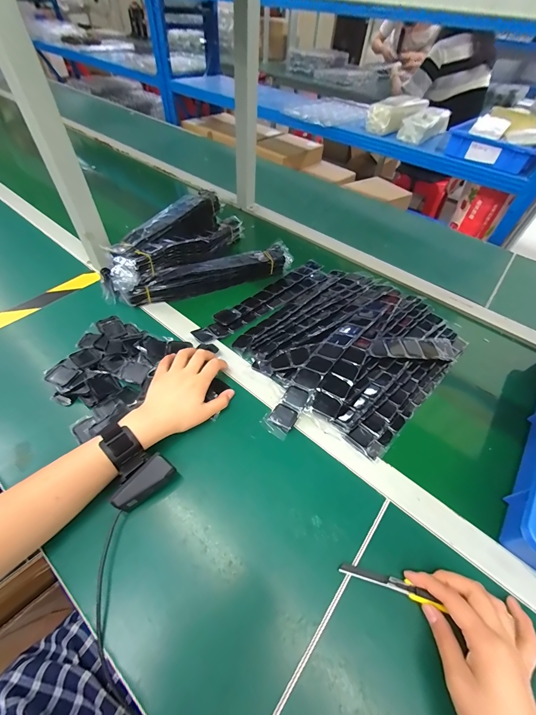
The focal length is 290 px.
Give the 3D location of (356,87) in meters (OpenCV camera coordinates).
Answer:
(0.622, -1.910, 2.055)

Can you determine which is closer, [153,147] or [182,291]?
[182,291]

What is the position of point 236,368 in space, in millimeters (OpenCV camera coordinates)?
(-51, 17, 474)

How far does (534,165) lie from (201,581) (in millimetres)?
1461

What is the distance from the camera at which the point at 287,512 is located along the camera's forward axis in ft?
1.17

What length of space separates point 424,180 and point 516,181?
2.868 feet

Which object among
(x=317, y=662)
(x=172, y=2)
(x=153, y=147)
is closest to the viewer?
(x=317, y=662)

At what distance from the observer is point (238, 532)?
339 mm

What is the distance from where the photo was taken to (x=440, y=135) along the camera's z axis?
129.8 centimetres

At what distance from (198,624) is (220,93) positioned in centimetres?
264.0

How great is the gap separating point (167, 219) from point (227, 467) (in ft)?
1.66

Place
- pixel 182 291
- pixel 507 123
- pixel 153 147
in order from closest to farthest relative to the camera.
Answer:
pixel 182 291 < pixel 507 123 < pixel 153 147

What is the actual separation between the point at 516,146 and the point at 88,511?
149.1 centimetres

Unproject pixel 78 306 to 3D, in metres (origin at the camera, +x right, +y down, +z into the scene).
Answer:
(-0.368, -0.098, 0.564)

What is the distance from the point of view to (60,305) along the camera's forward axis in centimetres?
55.7

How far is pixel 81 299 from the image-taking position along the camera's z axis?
0.56 metres

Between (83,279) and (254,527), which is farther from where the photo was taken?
(83,279)

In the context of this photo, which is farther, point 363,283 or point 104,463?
point 363,283

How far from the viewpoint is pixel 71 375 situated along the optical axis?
433 millimetres

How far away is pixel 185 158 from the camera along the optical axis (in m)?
1.34

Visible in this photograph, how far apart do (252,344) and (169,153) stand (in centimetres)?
134.5

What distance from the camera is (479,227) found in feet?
3.97

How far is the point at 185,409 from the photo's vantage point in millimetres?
390
